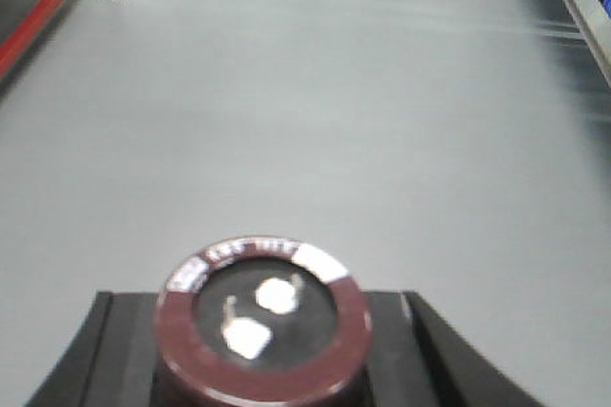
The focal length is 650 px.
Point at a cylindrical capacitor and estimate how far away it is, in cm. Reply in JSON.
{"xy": [263, 318], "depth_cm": 10.6}
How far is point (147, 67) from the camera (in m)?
2.067
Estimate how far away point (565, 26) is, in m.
2.359
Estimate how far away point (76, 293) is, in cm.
144.1
